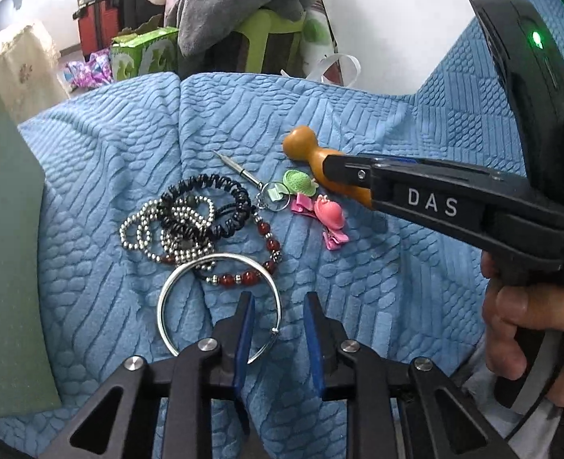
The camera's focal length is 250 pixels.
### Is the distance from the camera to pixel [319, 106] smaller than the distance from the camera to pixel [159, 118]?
nope

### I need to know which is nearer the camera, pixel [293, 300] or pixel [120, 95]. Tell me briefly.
Pixel [293, 300] is in front.

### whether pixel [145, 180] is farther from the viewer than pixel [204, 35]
nope

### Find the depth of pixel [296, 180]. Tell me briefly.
Roughly 16.4 cm from the viewpoint.

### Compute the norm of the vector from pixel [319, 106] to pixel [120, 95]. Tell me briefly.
I'd say 21.4 cm.

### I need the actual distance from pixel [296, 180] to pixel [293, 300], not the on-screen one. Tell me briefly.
That's roughly 7.9 cm.

